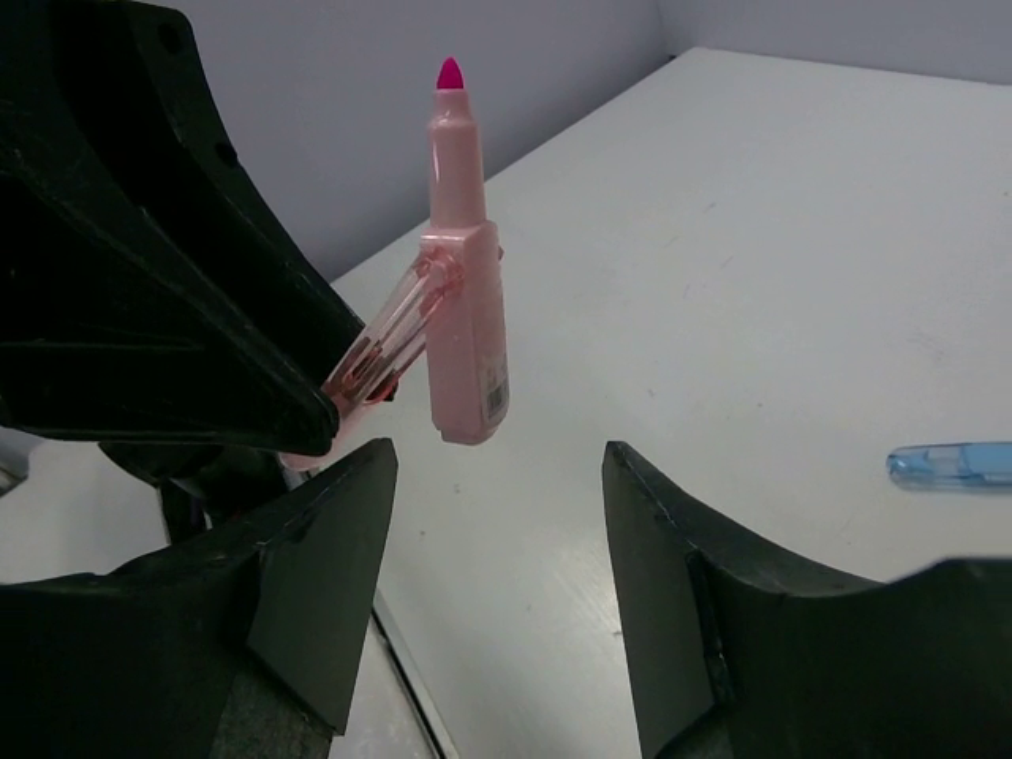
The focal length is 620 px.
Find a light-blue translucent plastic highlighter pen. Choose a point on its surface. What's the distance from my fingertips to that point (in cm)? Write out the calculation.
Where the fingertips would meet: pixel (495, 455), depth ≈ 14.9 cm
Light-blue translucent plastic highlighter pen: pixel (957, 465), depth ≈ 33.5 cm
Ahead = object depth - fingertip depth = 33.5 - 14.9 = 18.6 cm
Right of the fingertips ≈ 24.5 cm
Down from the fingertips ≈ 3.0 cm
Distance = sqrt(ahead^2 + right^2 + down^2) = sqrt(18.6^2 + 24.5^2 + 3.0^2) = 30.9 cm
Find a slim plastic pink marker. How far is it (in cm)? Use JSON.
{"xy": [445, 309], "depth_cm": 12.8}
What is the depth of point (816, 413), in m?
0.40
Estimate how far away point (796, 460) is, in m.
0.38
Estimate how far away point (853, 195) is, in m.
0.53
